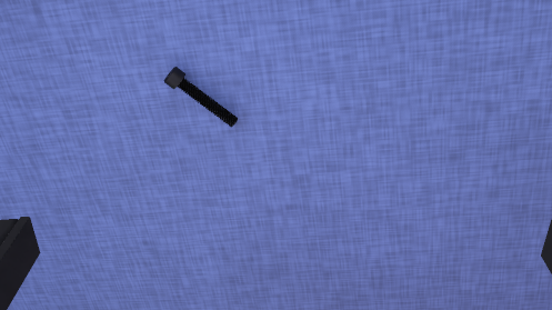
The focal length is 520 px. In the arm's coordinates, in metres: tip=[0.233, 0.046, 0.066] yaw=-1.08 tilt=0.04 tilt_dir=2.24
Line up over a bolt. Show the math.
Bolt: at (199, 96)
Spot straight below the gripper: (304, 15)
Offset right in the picture ≈ -0.049 m
Offset up in the picture ≈ -0.038 m
Picture right, in the arm's axes = (cos(yaw), sin(yaw)) = (cos(-1.08), sin(-1.08)) = (0.471, -0.882)
Picture up, in the arm's axes = (-sin(yaw), cos(yaw)) = (0.882, 0.471)
Move = offset right × picture right + offset up × picture up = -0.049 × (0.471, -0.882) + (-0.038) × (0.882, 0.471) = (-0.057, 0.025) m
New position = tip + move = (0.233, 0.046) + (-0.057, 0.025) = (0.176, 0.071) m
Length of the move = √((-0.057)² + 0.025²) = 0.062 m
Already lined up (within 0.02 m)? 0.062 ≥ 0.02, so no
